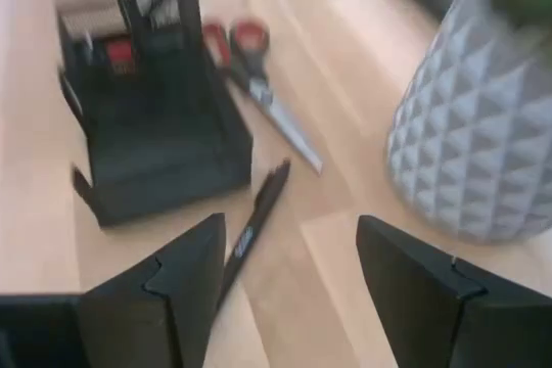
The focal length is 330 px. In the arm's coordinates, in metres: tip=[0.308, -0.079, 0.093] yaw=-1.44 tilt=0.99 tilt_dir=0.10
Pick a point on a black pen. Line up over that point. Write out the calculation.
Black pen: at (269, 192)
Where the gripper would land: (271, 317)
Error right in the image ≈ -0.001 m
Error up in the image ≈ 0.080 m
Image right, in the arm's axes = (cos(yaw), sin(yaw)) = (cos(-1.44), sin(-1.44)) = (0.130, -0.991)
Image up, in the arm's axes = (-sin(yaw), cos(yaw)) = (0.991, 0.130)
Move = error right × image right + error up × image up = -0.001 × (0.130, -0.991) + 0.080 × (0.991, 0.130) = (0.079, 0.011) m
New position = tip + move = (0.308, -0.079) + (0.079, 0.011) = (0.387, -0.068) m
Length of the move = √(0.079² + 0.011²) = 0.080 m
Already lined up (within 0.02 m)? 0.080 ≥ 0.02, so no
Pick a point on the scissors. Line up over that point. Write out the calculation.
Scissors: at (239, 54)
Where the gripper would land: (271, 317)
Error right in the image ≈ -0.027 m
Error up in the image ≈ 0.226 m
Image right, in the arm's axes = (cos(yaw), sin(yaw)) = (cos(-1.44), sin(-1.44)) = (0.130, -0.991)
Image up, in the arm's axes = (-sin(yaw), cos(yaw)) = (0.991, 0.130)
Move = error right × image right + error up × image up = -0.027 × (0.130, -0.991) + 0.226 × (0.991, 0.130) = (0.220, 0.056) m
New position = tip + move = (0.308, -0.079) + (0.220, 0.056) = (0.528, -0.023) m
Length of the move = √(0.220² + 0.056²) = 0.227 m
Already lined up (within 0.02 m)? 0.227 ≥ 0.02, so no
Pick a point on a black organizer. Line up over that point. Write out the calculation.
Black organizer: at (170, 139)
Where the gripper would land: (271, 317)
Error right in the image ≈ -0.076 m
Error up in the image ≈ 0.123 m
Image right, in the arm's axes = (cos(yaw), sin(yaw)) = (cos(-1.44), sin(-1.44)) = (0.130, -0.991)
Image up, in the arm's axes = (-sin(yaw), cos(yaw)) = (0.991, 0.130)
Move = error right × image right + error up × image up = -0.076 × (0.130, -0.991) + 0.123 × (0.991, 0.130) = (0.112, 0.091) m
New position = tip + move = (0.308, -0.079) + (0.112, 0.091) = (0.420, 0.012) m
Length of the move = √(0.112² + 0.091²) = 0.144 m
Already lined up (within 0.02 m)? 0.144 ≥ 0.02, so no
